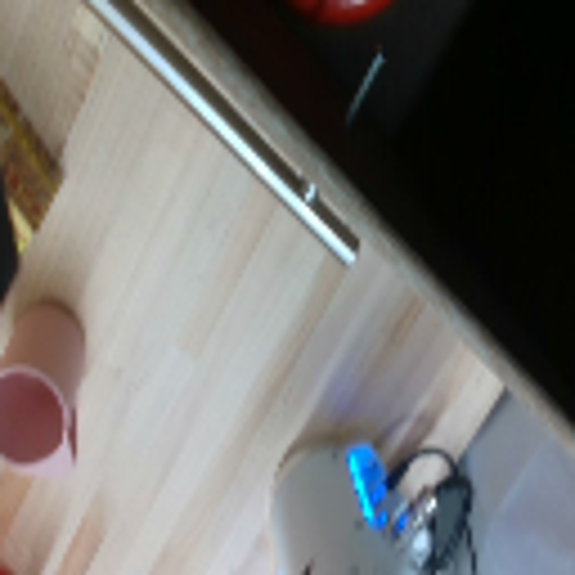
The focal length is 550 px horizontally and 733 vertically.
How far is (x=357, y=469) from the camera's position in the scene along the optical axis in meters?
0.680

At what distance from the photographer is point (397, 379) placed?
67.9 cm

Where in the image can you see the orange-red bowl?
[343, 6]

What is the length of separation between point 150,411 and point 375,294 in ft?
0.925

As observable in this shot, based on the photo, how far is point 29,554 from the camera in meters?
0.697

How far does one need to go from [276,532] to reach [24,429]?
291 millimetres

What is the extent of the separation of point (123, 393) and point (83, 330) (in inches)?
2.84

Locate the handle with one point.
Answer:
(226, 128)

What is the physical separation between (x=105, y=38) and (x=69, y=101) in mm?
59

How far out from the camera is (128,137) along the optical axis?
558 mm

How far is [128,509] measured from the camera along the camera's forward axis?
69.2cm

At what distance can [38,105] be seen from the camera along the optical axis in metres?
0.542

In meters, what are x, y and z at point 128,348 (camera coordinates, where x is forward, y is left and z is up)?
(0.629, 0.181, -0.053)

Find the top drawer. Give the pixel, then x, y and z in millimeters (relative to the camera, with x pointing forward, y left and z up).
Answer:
(204,294), at (618, 94, -7)

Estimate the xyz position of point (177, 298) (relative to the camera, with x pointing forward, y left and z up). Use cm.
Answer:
(61.7, 12.3, -1.1)

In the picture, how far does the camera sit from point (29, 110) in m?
0.541

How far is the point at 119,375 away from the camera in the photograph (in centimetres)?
63.7
